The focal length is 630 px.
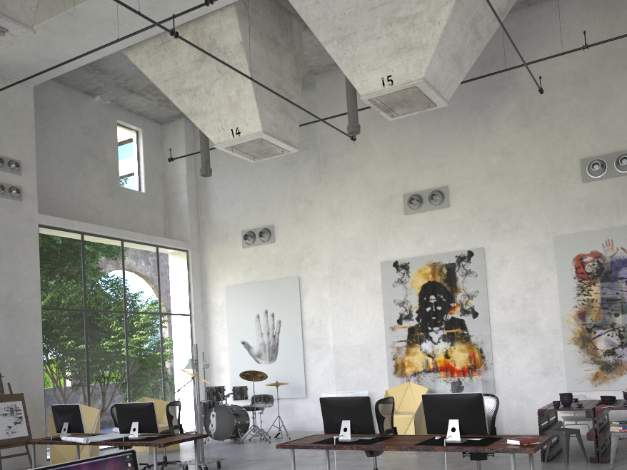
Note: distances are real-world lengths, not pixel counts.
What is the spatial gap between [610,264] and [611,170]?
177cm

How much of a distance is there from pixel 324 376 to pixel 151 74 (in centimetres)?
765

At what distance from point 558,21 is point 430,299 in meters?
6.03

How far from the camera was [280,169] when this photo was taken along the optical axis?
54.0ft

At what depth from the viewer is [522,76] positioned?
43.0 feet

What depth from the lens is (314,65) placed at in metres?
15.2

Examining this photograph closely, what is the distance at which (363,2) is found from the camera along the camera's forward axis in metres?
10.3

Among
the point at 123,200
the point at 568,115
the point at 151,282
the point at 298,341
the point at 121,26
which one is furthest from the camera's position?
the point at 151,282

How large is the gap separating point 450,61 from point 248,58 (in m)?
3.48

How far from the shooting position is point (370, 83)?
10.5m

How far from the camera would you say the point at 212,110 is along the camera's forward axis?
1190cm

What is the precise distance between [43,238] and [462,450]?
2957 cm

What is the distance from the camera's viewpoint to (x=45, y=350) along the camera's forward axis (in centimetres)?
2848

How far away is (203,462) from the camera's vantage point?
10019 mm

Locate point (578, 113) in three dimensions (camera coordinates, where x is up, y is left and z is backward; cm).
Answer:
(232, -512, -1243)

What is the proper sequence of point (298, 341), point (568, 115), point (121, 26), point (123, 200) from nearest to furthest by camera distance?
1. point (121, 26)
2. point (568, 115)
3. point (298, 341)
4. point (123, 200)

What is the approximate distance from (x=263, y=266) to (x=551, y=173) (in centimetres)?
738

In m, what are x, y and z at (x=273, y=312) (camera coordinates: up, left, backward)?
(-1.97, 1.03, -15.95)

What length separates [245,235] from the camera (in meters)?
16.6

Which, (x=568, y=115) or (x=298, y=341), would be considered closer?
(x=568, y=115)

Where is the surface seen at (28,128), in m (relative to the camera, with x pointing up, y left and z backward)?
(2.15, 5.86, -13.48)

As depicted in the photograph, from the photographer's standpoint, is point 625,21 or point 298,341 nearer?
point 625,21

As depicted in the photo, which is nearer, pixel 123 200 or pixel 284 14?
pixel 284 14
